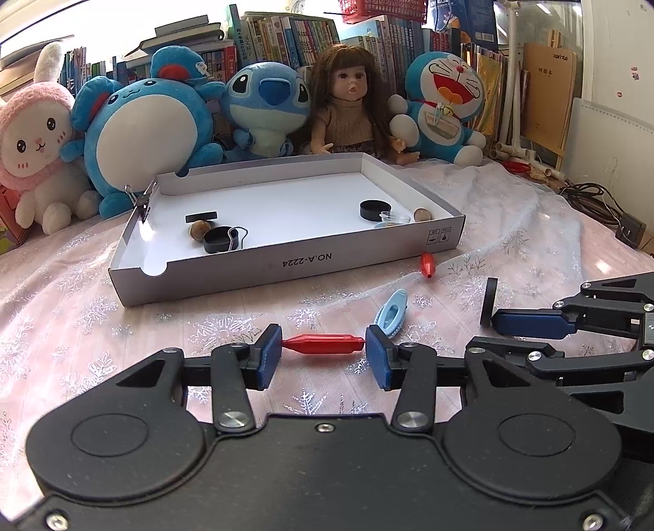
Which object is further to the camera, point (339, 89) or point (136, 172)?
point (339, 89)

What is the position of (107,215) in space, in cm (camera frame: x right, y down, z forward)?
(-29.2, -5.6, 33.0)

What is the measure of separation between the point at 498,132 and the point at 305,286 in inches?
28.69

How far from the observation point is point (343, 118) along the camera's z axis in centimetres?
47.2

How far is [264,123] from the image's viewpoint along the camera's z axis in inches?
16.53

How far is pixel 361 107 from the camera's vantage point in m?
0.48

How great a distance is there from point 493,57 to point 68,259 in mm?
908

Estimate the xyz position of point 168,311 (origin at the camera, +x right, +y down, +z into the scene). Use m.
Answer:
(-0.111, 0.038, 0.193)

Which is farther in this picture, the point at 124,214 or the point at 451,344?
the point at 124,214

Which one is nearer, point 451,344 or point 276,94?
point 451,344

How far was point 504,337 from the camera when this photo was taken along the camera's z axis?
0.561ft

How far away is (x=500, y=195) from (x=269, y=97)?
0.37 metres

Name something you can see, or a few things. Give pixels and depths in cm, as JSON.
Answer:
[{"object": "snowflake cloth", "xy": [81, 309], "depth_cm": 18.5}]

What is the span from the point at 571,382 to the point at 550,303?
12.8 cm

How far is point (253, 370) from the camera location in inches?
3.74

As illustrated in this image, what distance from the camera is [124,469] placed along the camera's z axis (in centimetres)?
3.6

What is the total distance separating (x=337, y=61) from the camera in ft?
1.34

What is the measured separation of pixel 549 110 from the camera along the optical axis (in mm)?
543
